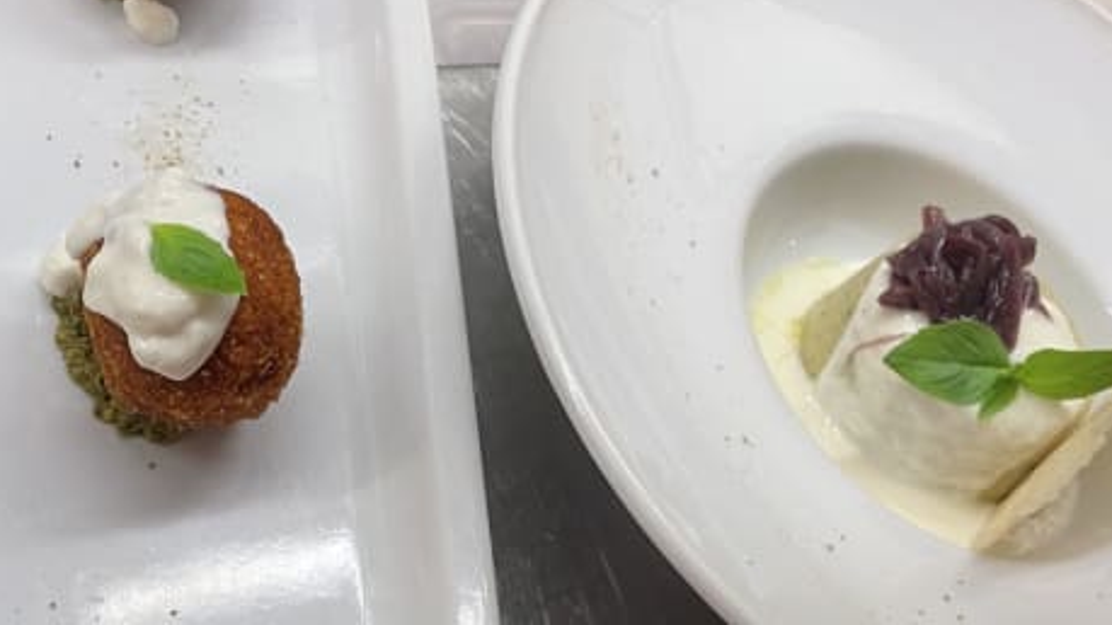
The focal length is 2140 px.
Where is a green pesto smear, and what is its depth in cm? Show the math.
Location: (95, 379)
Edge pixels: (52, 299), (153, 442)
Apparent size = sqrt((153 - 52)**2 + (442 - 299)**2) = 175 px
Physical size ~ 3.9 cm
Depth = focal length * physical size / apparent size = 2140 * 3.9 / 175 = 47.7 cm
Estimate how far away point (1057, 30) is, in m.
0.567
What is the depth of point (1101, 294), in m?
0.540
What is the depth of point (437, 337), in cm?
49.0
